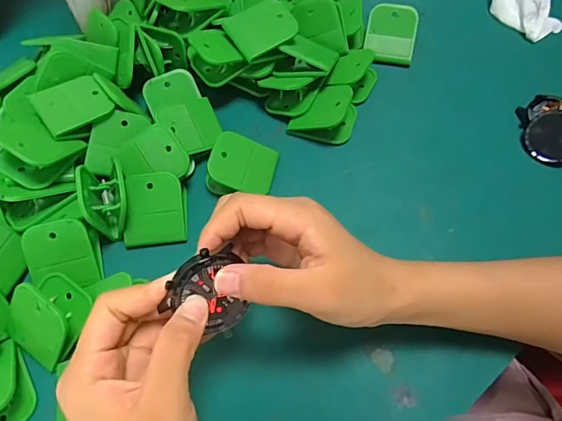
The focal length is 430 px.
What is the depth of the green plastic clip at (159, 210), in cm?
33.6
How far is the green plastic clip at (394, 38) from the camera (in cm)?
41.6
